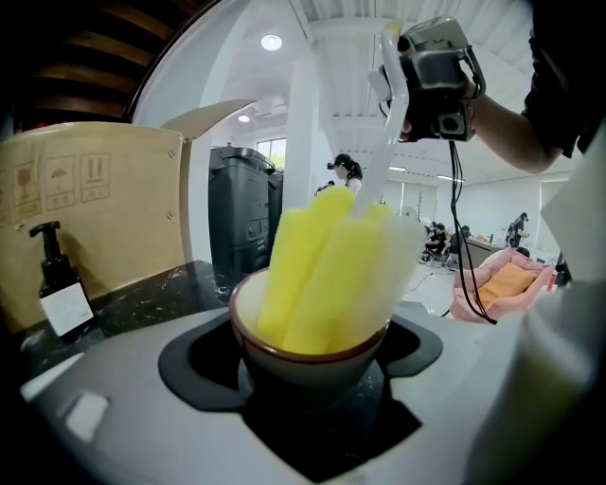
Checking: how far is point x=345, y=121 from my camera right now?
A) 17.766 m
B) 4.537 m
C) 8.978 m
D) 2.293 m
D)
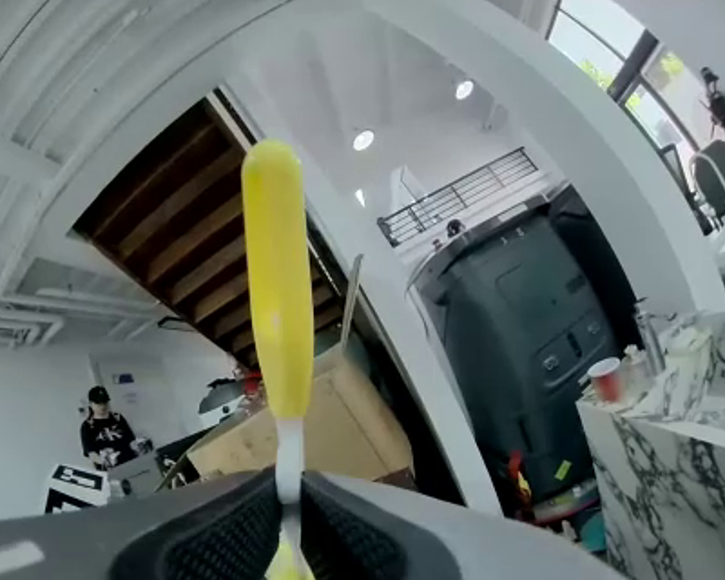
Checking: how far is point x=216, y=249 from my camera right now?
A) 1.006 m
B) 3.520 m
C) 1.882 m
C)
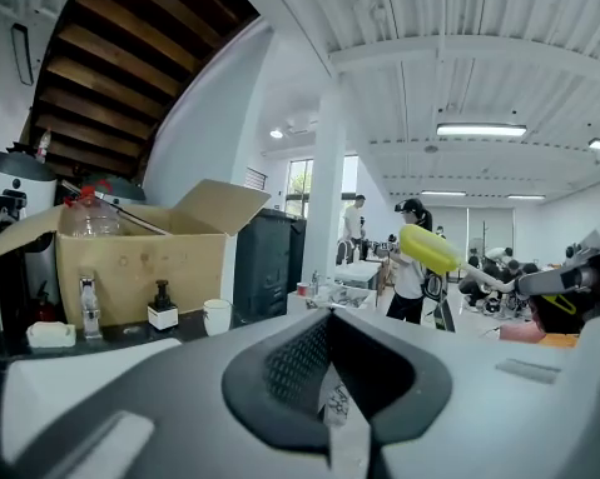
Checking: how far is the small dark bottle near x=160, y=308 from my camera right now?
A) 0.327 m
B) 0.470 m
B)
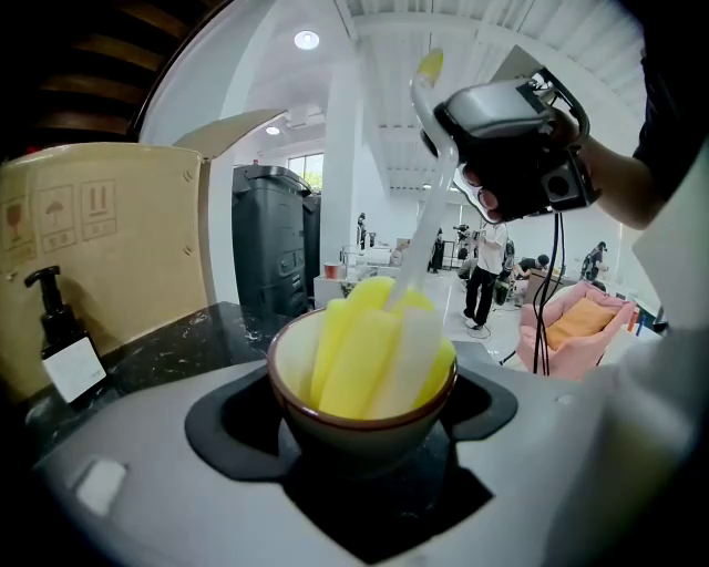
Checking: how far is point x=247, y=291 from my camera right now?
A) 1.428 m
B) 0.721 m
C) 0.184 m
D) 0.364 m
B)
